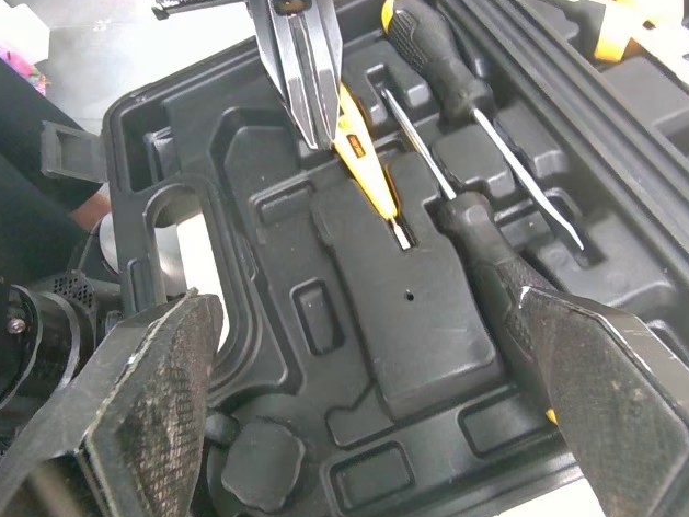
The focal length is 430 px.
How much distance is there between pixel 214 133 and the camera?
0.209 m

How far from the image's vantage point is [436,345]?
0.145m

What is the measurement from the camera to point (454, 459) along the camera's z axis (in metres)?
0.137

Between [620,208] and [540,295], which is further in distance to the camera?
[620,208]

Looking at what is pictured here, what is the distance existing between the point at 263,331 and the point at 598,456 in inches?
4.47

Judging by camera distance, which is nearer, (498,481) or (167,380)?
(167,380)

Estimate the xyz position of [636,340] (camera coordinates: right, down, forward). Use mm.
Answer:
(47, 13, 68)

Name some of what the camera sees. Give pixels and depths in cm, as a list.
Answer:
- small yellow screwdriver (368, 161): 18.3 cm

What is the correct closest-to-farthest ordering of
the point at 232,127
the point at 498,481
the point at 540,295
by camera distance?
the point at 540,295
the point at 498,481
the point at 232,127

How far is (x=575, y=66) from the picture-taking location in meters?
0.171

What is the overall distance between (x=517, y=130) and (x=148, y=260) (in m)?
0.158

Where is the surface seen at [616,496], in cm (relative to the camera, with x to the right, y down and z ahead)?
(4.4, 3.9, 6.9)

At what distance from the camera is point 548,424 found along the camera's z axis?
13.4 centimetres

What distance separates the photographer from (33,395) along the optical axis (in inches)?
9.62

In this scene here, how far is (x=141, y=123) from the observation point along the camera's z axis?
0.226 metres

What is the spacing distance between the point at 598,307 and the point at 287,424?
0.355 feet

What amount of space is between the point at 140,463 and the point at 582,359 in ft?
0.246

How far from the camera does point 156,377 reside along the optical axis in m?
0.065
